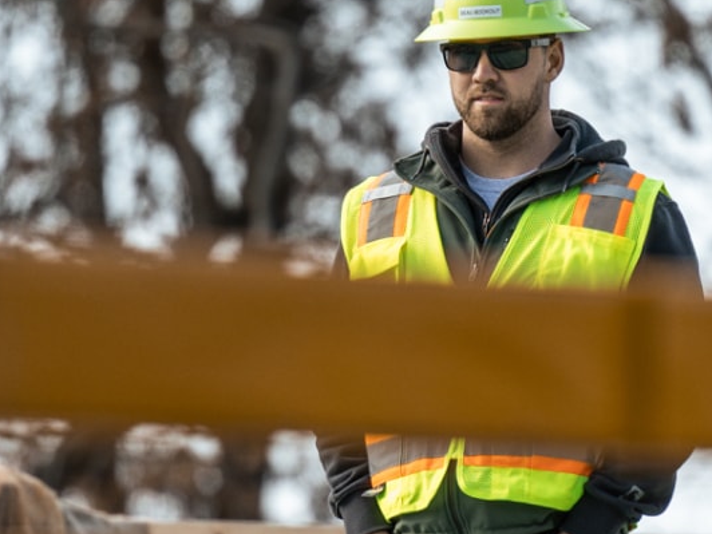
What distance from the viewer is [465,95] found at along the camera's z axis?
10.6 m

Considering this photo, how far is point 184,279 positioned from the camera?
15.6 feet

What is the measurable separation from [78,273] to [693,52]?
1143 inches

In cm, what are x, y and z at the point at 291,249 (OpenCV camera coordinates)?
(-9, -3, 762)

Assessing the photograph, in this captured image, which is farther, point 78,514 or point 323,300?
point 78,514

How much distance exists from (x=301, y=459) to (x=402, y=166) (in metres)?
25.2

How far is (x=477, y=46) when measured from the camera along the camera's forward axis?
35.2 feet

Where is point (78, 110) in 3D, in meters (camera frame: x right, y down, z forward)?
(-1.80, -1.01, 34.21)

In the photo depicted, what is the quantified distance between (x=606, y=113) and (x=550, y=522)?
77.5 ft

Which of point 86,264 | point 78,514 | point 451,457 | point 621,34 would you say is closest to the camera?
point 86,264

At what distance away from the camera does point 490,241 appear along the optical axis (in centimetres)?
1045

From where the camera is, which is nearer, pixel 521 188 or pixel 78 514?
pixel 521 188

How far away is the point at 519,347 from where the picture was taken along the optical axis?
4931mm

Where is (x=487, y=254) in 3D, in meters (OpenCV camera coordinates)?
(0.26, -0.02, 10.44)

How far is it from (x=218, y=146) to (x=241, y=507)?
255cm

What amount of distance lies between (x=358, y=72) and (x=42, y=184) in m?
2.71

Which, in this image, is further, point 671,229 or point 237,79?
point 237,79

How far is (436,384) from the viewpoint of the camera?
490cm

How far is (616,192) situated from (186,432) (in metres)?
5.49

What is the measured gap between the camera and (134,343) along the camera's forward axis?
15.5 ft

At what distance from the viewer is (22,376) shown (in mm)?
4643

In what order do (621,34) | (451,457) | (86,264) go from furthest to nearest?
(621,34) > (451,457) > (86,264)

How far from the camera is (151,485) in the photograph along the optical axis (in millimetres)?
35338
